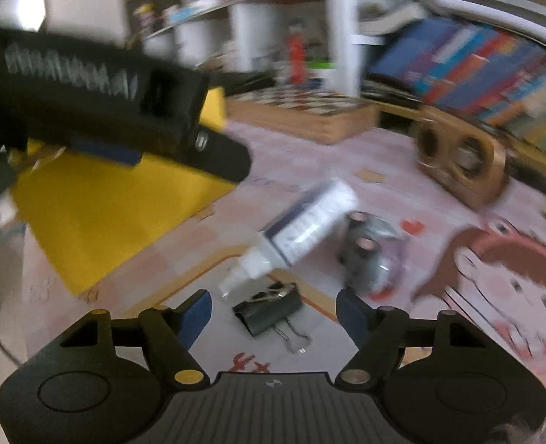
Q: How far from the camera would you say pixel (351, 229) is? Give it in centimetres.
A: Roughly 19.3 centimetres from the viewpoint.
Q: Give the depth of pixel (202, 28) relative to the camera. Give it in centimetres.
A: Close to 96.9 centimetres.
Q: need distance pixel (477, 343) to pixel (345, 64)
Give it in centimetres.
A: I'd say 53.3 centimetres.
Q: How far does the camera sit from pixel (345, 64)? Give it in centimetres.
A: About 46.8 centimetres from the camera.
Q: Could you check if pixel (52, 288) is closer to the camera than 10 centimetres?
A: no
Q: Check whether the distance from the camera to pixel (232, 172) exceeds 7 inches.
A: no
